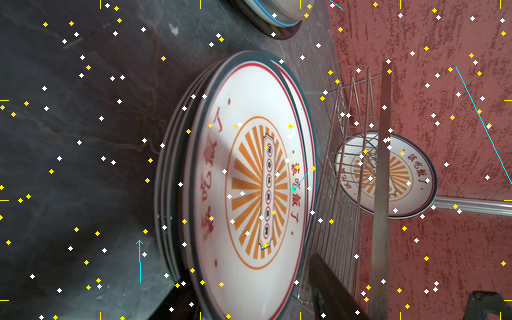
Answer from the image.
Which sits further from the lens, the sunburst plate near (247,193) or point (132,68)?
The sunburst plate near (247,193) is deeper.

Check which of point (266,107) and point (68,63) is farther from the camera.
Point (266,107), I'd say.

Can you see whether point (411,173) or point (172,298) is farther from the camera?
That would be point (411,173).

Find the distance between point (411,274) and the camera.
67.9 cm.

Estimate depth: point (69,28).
8.4 cm or so.

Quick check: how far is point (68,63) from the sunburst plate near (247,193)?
approx 11.9 cm

